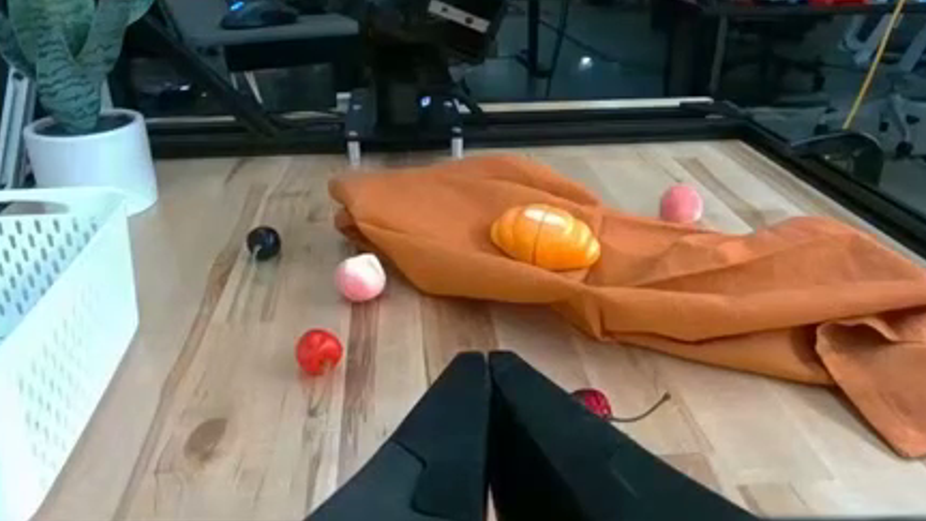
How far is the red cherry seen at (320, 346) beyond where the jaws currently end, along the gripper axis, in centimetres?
24.3 centimetres

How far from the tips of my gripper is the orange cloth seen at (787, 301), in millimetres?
323 millimetres

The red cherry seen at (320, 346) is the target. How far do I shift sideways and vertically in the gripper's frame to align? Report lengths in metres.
left by 0.068 metres, down by 0.121 metres

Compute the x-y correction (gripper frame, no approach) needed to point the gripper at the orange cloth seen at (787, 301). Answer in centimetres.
right by 18.5 centimetres, down by 9.5 centimetres

